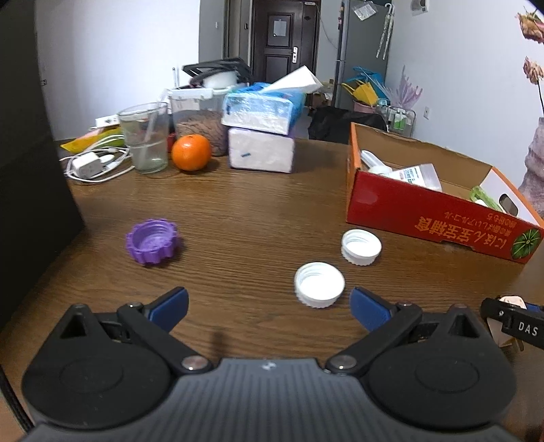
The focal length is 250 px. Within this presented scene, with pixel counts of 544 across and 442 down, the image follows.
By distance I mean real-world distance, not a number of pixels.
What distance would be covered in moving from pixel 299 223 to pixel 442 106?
5.492ft

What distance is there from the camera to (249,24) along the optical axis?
3436 millimetres

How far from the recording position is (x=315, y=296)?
20.2 cm

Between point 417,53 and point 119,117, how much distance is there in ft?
7.515

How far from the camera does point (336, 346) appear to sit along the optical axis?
0.177 m

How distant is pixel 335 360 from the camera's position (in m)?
0.061

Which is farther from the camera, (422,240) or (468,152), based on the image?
(468,152)

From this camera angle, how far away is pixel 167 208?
0.312 m

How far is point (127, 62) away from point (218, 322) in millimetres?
3130

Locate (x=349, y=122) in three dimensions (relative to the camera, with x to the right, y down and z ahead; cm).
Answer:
(48.0, -63.0, 139.9)

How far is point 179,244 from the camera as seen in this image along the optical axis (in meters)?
0.261

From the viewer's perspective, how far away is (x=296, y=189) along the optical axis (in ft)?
1.179

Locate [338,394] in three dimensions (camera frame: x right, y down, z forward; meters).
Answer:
(0.015, 0.038, 0.047)

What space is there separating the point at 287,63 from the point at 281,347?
480.1 centimetres

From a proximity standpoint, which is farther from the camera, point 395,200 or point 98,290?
point 395,200

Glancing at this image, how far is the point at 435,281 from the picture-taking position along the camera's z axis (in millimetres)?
230

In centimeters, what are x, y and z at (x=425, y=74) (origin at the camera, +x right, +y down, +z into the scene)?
(120.3, -117.9, 144.2)

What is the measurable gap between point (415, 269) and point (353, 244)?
0.079 m

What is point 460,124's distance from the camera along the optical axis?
107.6 cm

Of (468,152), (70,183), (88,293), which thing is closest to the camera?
(88,293)

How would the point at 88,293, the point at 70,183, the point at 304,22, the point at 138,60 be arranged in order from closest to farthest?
the point at 88,293
the point at 70,183
the point at 138,60
the point at 304,22

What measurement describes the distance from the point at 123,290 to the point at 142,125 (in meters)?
0.261
